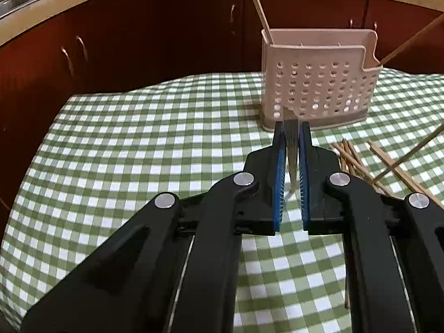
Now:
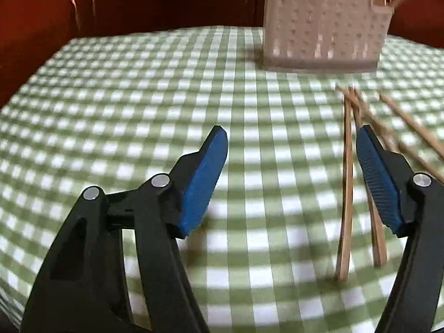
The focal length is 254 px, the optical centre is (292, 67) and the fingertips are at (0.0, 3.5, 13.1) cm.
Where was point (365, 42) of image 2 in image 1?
[357, 98]
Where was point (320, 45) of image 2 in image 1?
[316, 107]
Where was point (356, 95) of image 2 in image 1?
[349, 149]
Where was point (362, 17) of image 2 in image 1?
[354, 78]
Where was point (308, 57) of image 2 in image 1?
[305, 118]
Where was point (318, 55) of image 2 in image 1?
[314, 115]
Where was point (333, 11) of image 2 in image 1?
[327, 77]
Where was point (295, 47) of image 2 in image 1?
[294, 111]
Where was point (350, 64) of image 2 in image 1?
[342, 117]
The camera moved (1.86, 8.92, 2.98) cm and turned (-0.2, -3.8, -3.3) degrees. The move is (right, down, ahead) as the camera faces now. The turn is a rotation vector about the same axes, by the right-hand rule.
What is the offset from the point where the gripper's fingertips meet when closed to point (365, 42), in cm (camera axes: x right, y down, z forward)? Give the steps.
Same point in image 1: (357, 98)
Lens distortion: small
With the camera's turn undone = (357, 98) rotated by (0.2, 3.8, 3.3) degrees = (373, 102)
Shift in y = 102 - 42 = 60 px
Pixels from centre = 102 - 67 = 35 px
Depth = (focal length × move down - pixels from centre × move ahead) / shift = (254 × 8.92 - 35 × 2.98) / 60 = (2265.68 - 104.3) / 60 = 2161.38 / 60 = 36.0 cm
Right of the camera ≈ 10.7 cm
Down from the camera ≈ -3.7 cm
From the fingertips = (right, down, depth) - fingertips = (10.7, -3.7, 36.0) - (0.0, 3.5, 13.1) = (10.7, -7.2, 22.9) cm
Between the fingers? no
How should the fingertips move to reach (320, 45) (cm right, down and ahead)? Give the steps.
Same point in image 1: (316, 107)
Lens distortion: small
With the camera's turn undone = (316, 107) rotated by (0.2, 3.8, 3.3) degrees = (331, 108)
Shift in y = 108 - 45 = 63 px
Pixels from centre = 108 - 67 = 41 px
Depth = (focal length × move down - pixels from centre × move ahead) / shift = (254 × 8.92 - 41 × 2.98) / 63 = (2265.68 - 122.18) / 63 = 2143.5 / 63 = 34.0 cm
Right of the camera ≈ 3.7 cm
Down from the camera ≈ -3.1 cm
From the fingertips = (right, down, depth) - fingertips = (3.7, -3.1, 34.0) - (0.0, 3.5, 13.1) = (3.7, -6.6, 20.9) cm
Between the fingers? no
